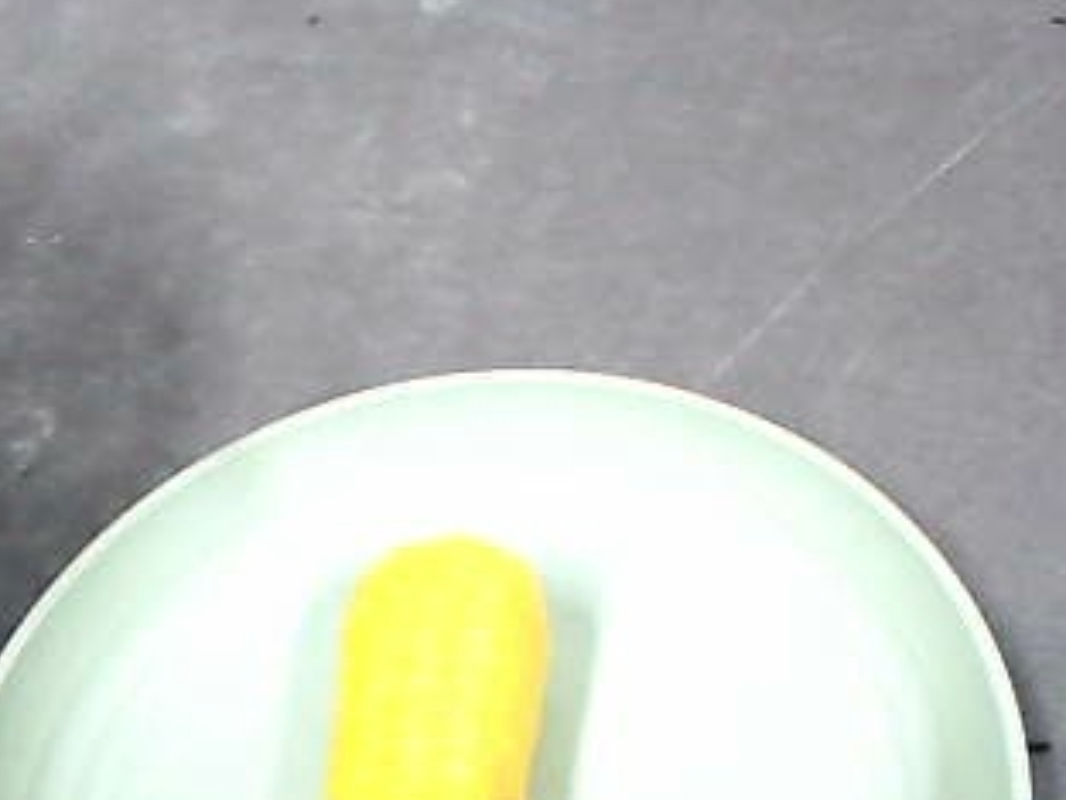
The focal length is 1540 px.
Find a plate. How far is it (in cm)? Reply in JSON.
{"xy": [808, 675], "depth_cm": 31.0}
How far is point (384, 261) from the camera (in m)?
0.419
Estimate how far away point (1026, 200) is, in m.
0.398
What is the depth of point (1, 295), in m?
0.431
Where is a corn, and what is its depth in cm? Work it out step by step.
Position in the image: (439, 733)
Opposite edges: (325, 752), (531, 778)
Span in pixels = sqrt((531 - 325)**2 + (778 - 752)**2) = 208 px
True span ~ 3.8 cm
Depth = focal length * true span / span in pixels = 1540 * 3.8 / 208 = 28.1 cm
